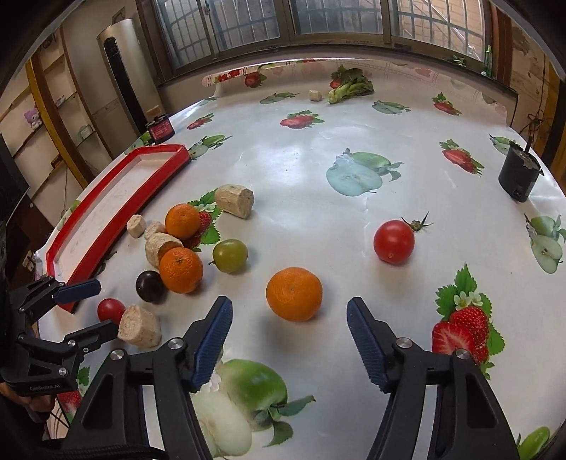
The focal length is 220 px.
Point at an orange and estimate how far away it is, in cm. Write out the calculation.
Position in the image: (294, 294)
Endpoints: (265, 289), (322, 299)
Size in pixels = sqrt((322 - 265)**2 + (299 - 289)**2) = 58 px
Actual size ~ 3.5 cm
Distance = focal length * actual size / size in pixels = 220 * 3.5 / 58 = 13.3 cm
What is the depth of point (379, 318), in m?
0.131
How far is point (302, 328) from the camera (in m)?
0.136
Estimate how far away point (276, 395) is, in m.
0.112
